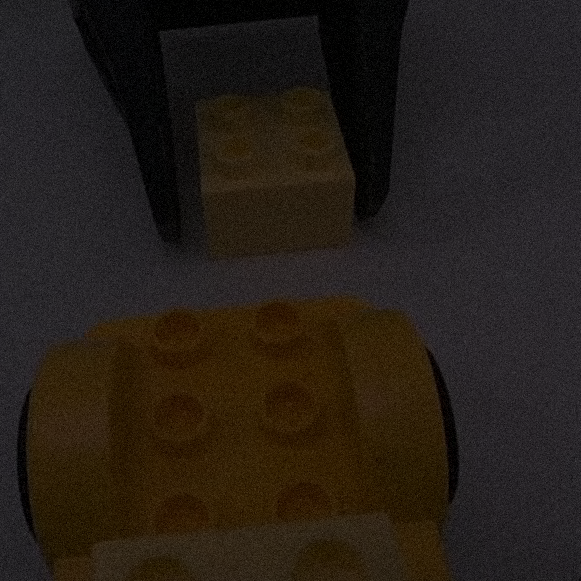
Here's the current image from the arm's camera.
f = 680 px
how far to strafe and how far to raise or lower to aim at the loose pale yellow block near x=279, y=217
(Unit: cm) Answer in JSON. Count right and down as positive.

{"right_cm": 0.5, "down_cm": -2.8}

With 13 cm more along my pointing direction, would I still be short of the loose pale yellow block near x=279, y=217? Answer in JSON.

{"result": false}

